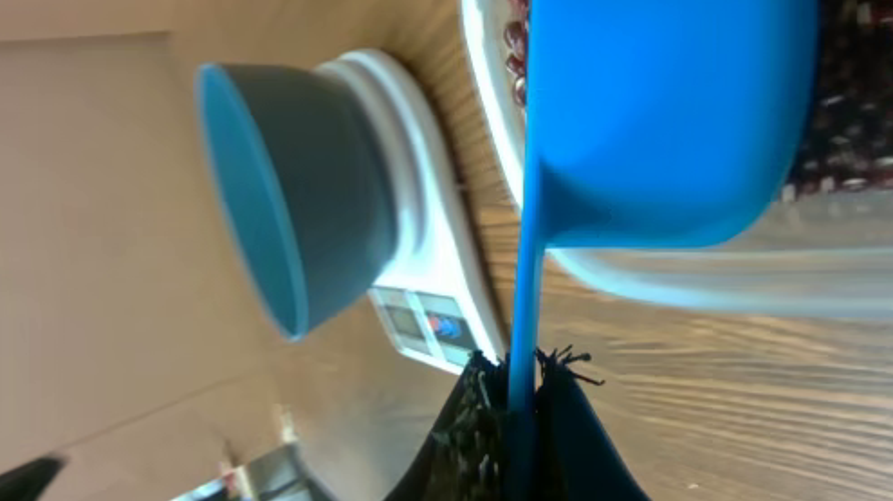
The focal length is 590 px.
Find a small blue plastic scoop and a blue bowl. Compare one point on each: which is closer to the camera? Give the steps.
Small blue plastic scoop: pixel (673, 44), depth ≈ 9.8 cm
Blue bowl: pixel (293, 150), depth ≈ 28.2 cm
Compare the depths: 9.8 < 28.2
Closer to the camera: small blue plastic scoop
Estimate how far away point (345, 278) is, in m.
0.310
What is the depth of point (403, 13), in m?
0.352
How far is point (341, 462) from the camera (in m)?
0.785
